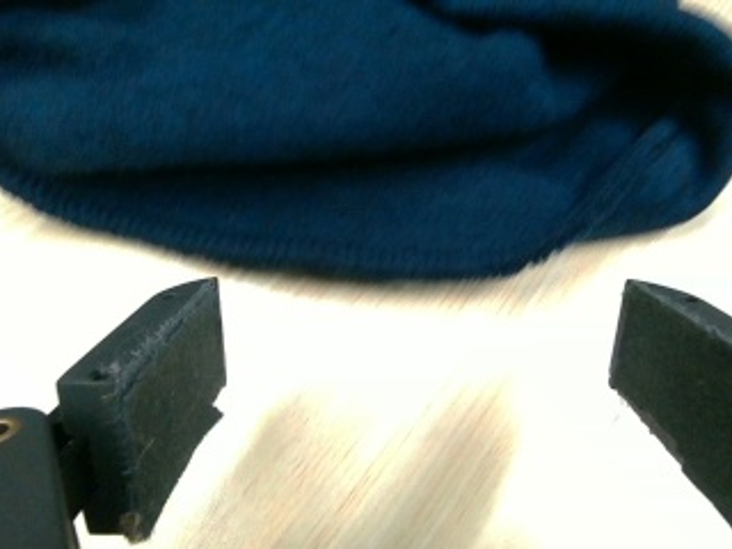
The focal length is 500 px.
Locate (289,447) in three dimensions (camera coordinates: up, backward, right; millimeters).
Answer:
(-41, -119, -18)

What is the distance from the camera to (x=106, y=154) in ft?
0.429

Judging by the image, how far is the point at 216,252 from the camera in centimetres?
13.6

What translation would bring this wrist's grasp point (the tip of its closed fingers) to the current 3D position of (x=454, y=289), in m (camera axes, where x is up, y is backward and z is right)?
(0.002, -0.028, 0.013)

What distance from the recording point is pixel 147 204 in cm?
13.8

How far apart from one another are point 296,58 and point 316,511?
112 millimetres

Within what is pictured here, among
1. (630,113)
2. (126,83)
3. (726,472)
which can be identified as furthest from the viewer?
(630,113)

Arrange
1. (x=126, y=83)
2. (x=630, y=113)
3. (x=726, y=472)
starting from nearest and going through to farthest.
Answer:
1. (x=726, y=472)
2. (x=126, y=83)
3. (x=630, y=113)

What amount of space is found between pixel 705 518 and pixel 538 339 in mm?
56

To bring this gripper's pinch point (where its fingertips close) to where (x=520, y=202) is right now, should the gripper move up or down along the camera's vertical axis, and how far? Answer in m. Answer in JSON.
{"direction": "up", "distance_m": 0.027}

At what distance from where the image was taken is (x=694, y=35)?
136 millimetres

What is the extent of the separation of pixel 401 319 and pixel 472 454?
39 millimetres

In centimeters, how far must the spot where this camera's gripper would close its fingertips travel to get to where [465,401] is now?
3.2

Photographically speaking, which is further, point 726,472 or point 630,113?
point 630,113

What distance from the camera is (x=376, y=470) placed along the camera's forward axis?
4.63 inches

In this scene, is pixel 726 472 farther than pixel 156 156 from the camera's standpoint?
No

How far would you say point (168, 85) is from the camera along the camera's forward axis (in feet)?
0.422

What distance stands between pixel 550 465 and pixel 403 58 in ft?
0.357

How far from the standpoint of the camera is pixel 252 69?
0.128 meters

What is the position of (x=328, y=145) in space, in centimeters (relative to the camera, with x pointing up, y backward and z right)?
(3.4, -13.2, -1.0)

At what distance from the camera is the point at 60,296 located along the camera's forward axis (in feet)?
0.434

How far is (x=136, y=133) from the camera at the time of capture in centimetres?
12.8

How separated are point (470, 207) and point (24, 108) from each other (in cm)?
12.3

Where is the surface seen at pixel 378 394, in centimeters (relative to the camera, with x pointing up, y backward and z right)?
(-3.0, -12.6, 0.3)

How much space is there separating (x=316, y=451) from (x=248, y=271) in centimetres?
5.2

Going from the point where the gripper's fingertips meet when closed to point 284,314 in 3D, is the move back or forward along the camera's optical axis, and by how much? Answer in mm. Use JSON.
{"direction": "forward", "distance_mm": 22}

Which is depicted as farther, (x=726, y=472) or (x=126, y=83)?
(x=126, y=83)
